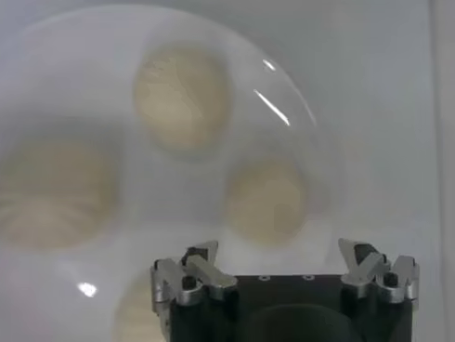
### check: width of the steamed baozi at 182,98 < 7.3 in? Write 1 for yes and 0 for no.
1

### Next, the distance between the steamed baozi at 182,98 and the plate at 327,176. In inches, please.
6.5 in

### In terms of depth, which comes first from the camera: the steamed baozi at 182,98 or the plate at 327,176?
The steamed baozi

